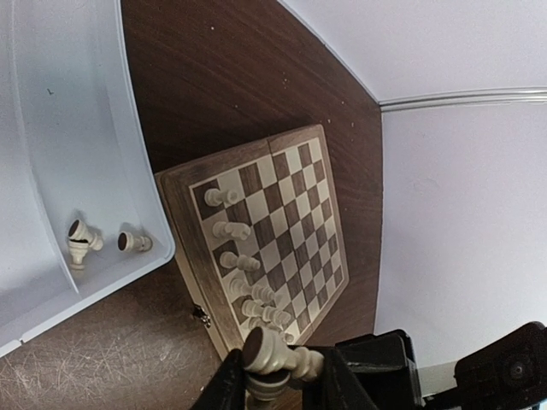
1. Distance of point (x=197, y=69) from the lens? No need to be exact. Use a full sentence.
Measured from the camera, point (x=197, y=69) is 0.27 m away.
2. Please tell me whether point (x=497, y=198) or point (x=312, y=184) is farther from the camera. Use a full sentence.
In this photo, of point (x=497, y=198) and point (x=312, y=184), the more distant one is point (x=497, y=198).
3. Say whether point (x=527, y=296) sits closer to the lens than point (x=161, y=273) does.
no
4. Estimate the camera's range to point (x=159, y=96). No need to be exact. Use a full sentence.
Point (x=159, y=96) appears at a camera distance of 0.24 m.
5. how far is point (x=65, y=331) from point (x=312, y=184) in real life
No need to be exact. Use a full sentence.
The distance separating point (x=312, y=184) and point (x=65, y=331) is roughly 0.35 m.
